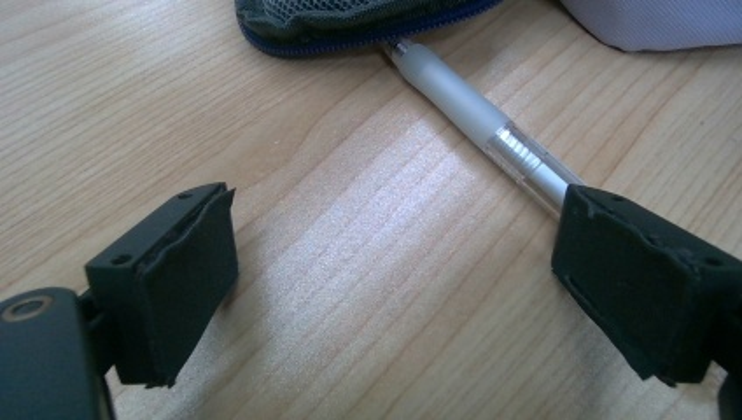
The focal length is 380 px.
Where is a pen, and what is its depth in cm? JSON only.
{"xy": [522, 156], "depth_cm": 10.5}
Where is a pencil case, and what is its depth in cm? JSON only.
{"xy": [293, 28], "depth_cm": 11.5}
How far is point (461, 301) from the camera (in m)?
0.10
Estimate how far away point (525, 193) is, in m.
0.11
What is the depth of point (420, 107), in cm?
12.2
